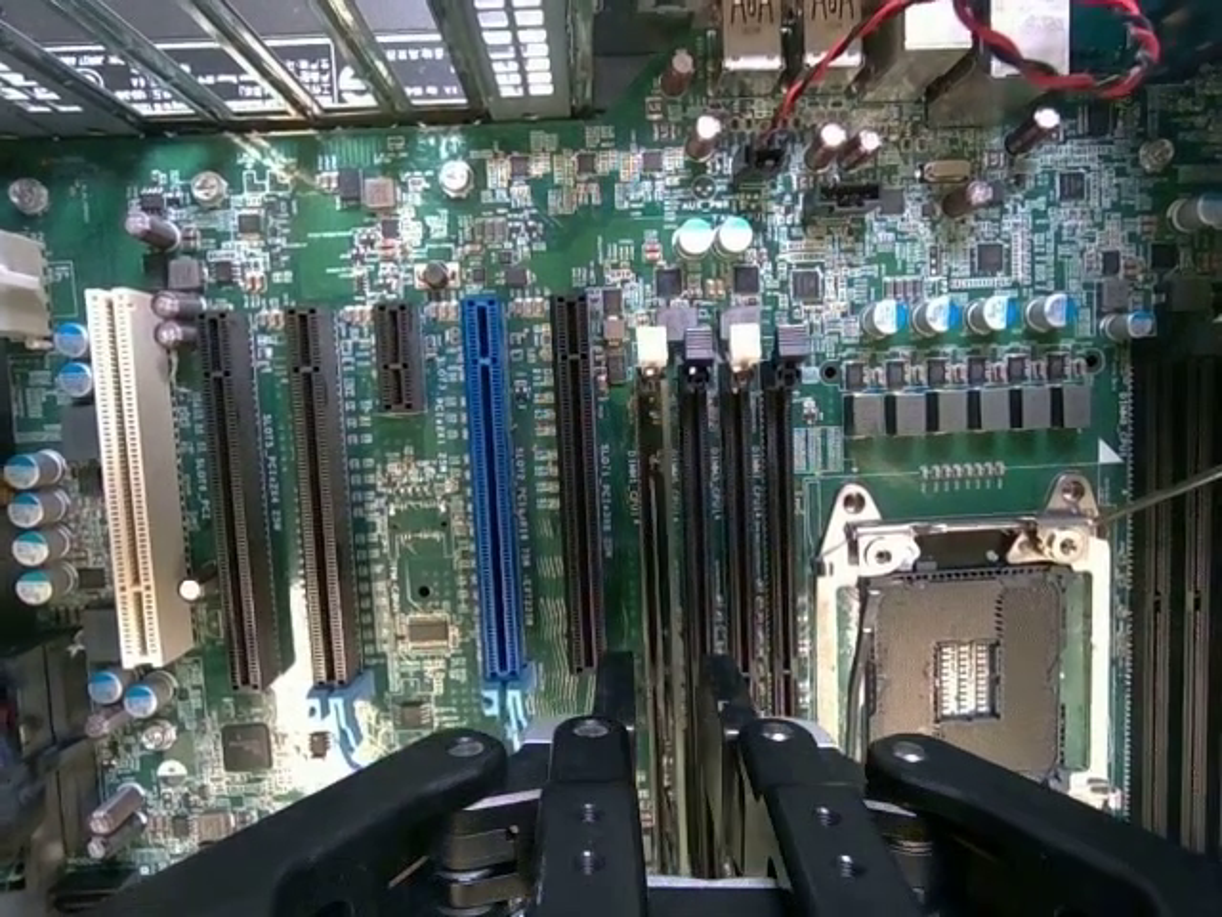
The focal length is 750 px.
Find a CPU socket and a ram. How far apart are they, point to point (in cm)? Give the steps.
CPU socket: pixel (965, 669), depth ≈ 19.0 cm
Ram: pixel (659, 554), depth ≈ 18.6 cm
Difference across the image ≈ 8.4 cm
Depth difference = 19.0 - 18.6 = 0.4 cm
Total distance = √(difference across the image² + depth difference²) = √(8.4² + 0.4²) = 8.4 cm
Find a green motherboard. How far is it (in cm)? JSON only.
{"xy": [438, 554], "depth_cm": 18.7}
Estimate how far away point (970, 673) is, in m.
0.19
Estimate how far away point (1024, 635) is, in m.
0.19
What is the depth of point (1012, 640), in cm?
19.0
